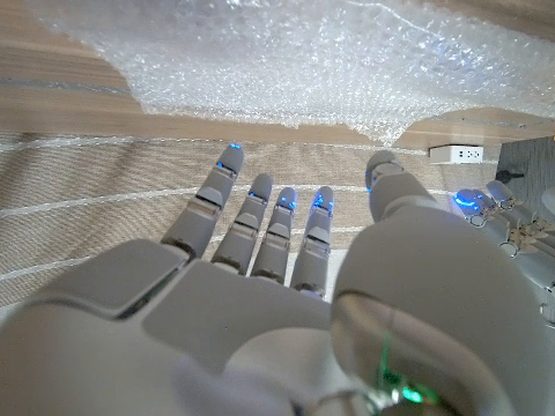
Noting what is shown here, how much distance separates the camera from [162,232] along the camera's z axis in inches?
22.74

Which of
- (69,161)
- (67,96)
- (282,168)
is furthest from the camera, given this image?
(282,168)

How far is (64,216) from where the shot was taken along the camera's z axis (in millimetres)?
520

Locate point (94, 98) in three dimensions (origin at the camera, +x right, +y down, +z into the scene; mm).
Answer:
(-215, -118, 317)

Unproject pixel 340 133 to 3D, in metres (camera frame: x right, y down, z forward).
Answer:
(0.137, -0.148, 0.554)

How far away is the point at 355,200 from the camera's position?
72.8cm

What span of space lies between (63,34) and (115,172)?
39.4 centimetres

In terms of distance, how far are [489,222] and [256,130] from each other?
1.293ft

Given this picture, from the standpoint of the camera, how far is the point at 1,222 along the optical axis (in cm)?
48.9

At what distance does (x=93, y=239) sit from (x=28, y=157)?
17.1 cm

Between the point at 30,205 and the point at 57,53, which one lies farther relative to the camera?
the point at 30,205

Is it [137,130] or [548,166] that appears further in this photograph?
[548,166]

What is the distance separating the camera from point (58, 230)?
20.40 inches

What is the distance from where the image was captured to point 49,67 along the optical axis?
0.791 feet

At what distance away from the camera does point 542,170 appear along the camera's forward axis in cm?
158.3

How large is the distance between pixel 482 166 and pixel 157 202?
40.24 inches

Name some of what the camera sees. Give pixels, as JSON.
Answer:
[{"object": "wrap", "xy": [353, 58]}]

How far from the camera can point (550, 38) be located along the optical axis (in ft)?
0.651
